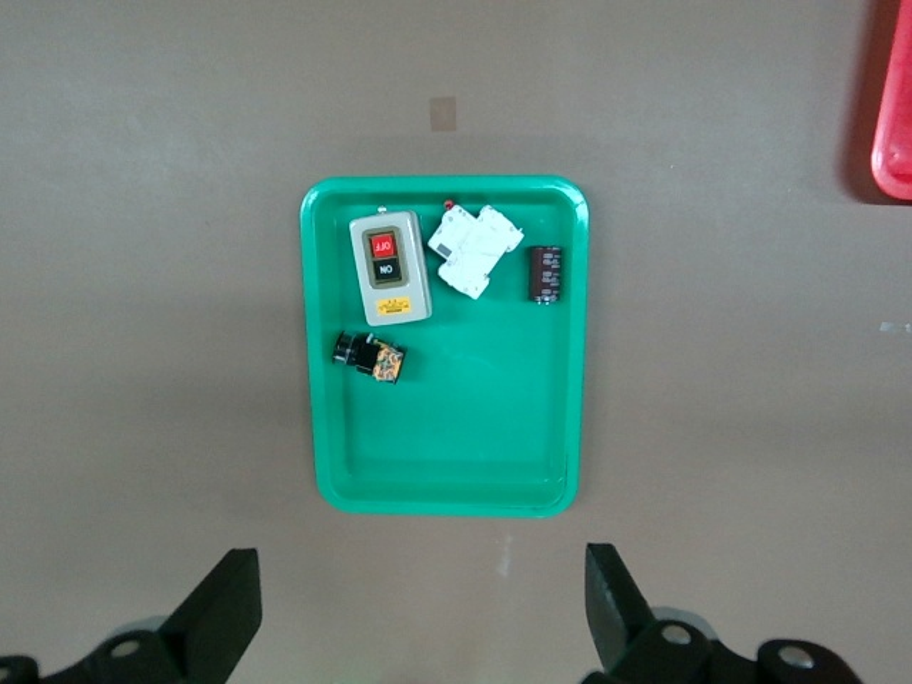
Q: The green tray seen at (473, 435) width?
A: Around 261 millimetres
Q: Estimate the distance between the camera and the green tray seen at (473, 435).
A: Around 570 millimetres
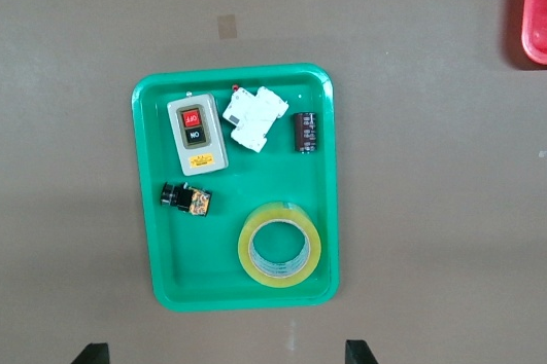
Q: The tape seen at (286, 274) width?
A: Around 109 millimetres
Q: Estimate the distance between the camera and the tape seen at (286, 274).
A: Around 548 millimetres
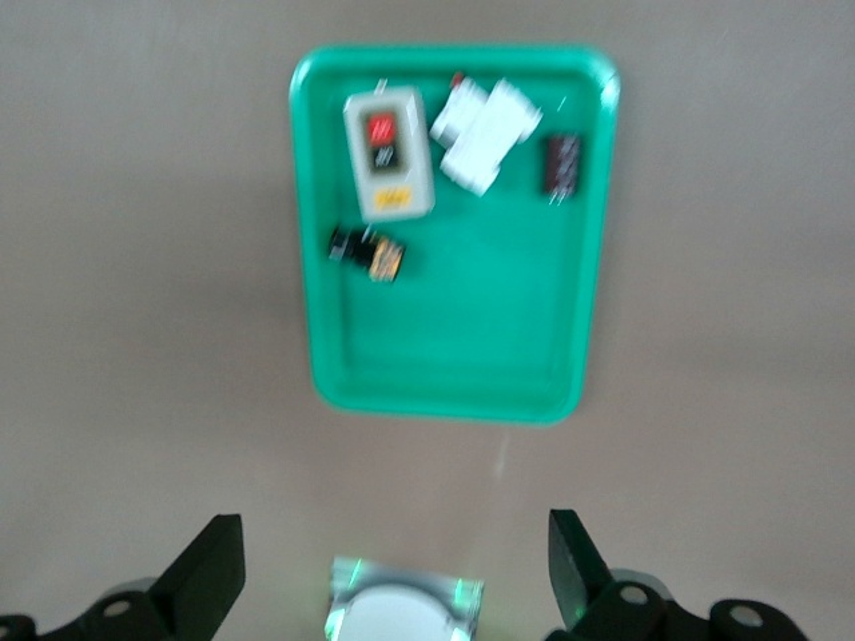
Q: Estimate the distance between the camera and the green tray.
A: Around 508 millimetres
